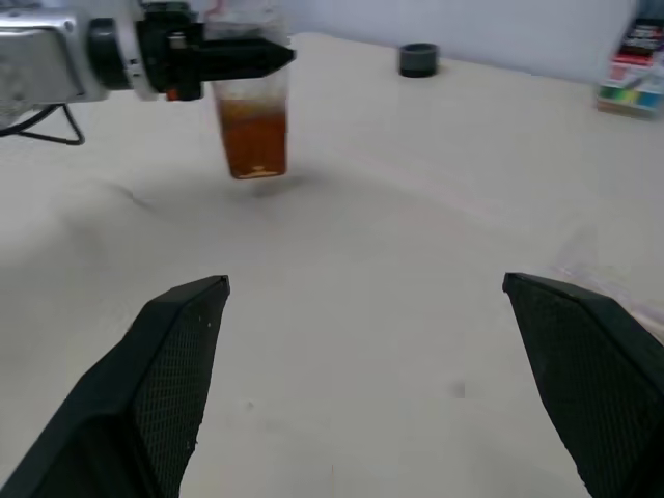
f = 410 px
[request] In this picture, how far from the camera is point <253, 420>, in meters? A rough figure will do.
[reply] 0.21 metres
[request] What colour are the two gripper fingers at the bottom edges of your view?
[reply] The gripper fingers are black.
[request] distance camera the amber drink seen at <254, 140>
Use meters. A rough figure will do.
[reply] 0.37 metres
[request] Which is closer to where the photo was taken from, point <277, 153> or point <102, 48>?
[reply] Point <102, 48>
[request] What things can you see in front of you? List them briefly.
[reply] Robot arm, clear container of liquid, black cylindrical object, colourful package, clear plastic, pale tabletop
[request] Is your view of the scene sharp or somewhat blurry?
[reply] Somewhat blurry
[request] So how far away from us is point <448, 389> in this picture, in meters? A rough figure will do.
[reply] 0.22 metres
